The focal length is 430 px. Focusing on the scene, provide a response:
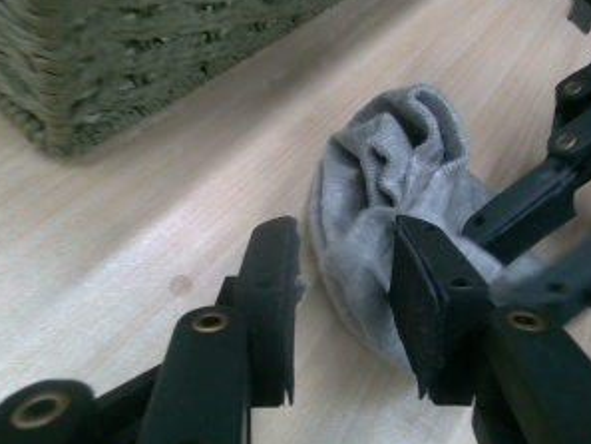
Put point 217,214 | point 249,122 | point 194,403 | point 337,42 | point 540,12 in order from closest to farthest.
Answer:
point 194,403
point 217,214
point 249,122
point 337,42
point 540,12

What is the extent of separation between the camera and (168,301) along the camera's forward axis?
0.122 meters

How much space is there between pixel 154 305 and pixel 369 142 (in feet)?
0.248

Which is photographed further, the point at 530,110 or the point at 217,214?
the point at 530,110

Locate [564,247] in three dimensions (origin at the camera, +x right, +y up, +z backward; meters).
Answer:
(0.130, -0.012, -0.205)

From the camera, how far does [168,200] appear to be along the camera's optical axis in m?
0.135

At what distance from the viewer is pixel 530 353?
0.061 meters

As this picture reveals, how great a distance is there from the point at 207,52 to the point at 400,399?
129 millimetres

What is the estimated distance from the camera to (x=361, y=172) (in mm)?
132

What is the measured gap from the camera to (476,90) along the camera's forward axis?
0.230 meters

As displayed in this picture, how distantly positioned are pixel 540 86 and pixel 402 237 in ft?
0.751

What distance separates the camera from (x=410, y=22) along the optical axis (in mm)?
233

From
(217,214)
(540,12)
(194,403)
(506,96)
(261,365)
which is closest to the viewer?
(194,403)

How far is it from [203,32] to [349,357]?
0.111 meters

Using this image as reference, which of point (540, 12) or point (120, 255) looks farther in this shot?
point (540, 12)

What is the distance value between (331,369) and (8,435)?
0.094 metres

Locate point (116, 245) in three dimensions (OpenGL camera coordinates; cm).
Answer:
(-5.1, -0.7, -12.3)

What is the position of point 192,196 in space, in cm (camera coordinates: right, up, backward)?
(-3.3, 0.8, -13.9)

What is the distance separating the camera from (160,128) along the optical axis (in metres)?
0.145

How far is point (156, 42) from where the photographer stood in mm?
119

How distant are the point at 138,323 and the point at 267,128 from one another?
0.275 ft

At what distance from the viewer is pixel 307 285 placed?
0.141m

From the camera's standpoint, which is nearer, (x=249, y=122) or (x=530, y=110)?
(x=249, y=122)
